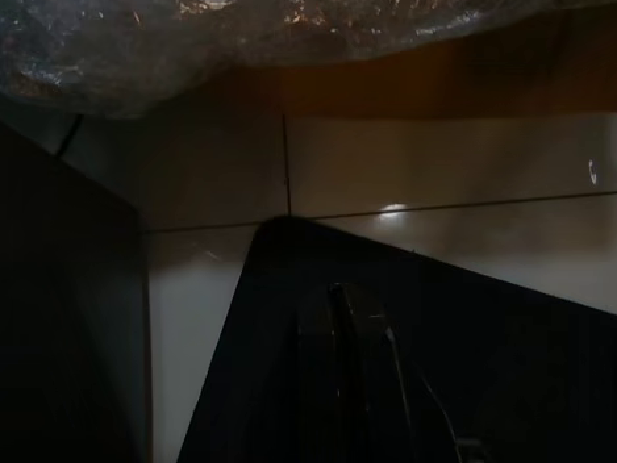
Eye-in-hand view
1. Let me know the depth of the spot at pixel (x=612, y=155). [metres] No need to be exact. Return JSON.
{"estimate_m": 0.62}
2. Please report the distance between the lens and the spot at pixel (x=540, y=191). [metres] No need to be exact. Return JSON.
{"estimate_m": 0.62}
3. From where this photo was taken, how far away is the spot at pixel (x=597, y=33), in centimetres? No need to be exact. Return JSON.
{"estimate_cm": 40}
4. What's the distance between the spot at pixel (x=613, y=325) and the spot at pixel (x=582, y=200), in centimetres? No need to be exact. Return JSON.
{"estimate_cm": 15}
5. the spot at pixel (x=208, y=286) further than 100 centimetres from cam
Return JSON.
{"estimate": false}
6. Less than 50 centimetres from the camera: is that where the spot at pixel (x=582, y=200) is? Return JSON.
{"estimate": false}
